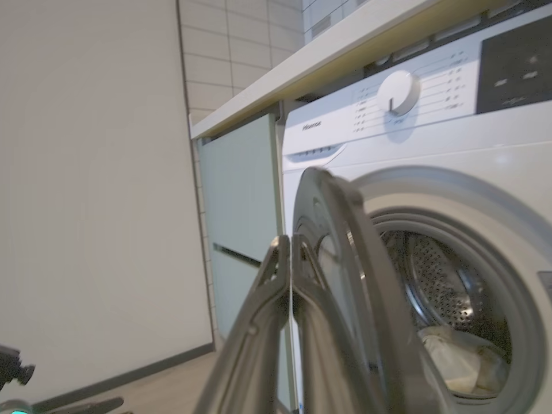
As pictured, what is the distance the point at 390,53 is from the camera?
16.28 inches

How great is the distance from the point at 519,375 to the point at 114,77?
135.2 centimetres

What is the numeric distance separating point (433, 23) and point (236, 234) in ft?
2.51

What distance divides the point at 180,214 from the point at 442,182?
107.5cm

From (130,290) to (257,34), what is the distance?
4.101 feet

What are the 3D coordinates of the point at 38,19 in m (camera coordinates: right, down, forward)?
(-0.803, -0.635, 0.939)

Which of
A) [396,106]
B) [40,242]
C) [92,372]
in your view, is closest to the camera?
[396,106]

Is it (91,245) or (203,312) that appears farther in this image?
(203,312)

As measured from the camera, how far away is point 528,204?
0.26 meters

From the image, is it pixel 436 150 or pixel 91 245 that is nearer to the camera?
pixel 436 150

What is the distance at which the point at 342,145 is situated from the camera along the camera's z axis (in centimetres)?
48.6

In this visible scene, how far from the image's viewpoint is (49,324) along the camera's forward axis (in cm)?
109.2

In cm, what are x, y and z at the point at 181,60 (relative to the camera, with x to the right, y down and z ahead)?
(-38.8, -60.2, 116.1)

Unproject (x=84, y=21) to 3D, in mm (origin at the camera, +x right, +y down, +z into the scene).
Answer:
(-688, -667, 1008)

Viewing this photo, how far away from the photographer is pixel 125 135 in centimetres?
109.5

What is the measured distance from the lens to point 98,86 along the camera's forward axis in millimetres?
1046

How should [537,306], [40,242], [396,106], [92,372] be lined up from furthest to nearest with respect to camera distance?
[92,372], [40,242], [396,106], [537,306]

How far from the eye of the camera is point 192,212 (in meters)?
1.25

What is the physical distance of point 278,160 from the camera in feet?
2.27

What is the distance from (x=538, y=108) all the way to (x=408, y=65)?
7.17 inches

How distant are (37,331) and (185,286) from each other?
0.55m

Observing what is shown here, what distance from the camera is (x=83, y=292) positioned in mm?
1135

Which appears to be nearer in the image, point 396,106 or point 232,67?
point 396,106
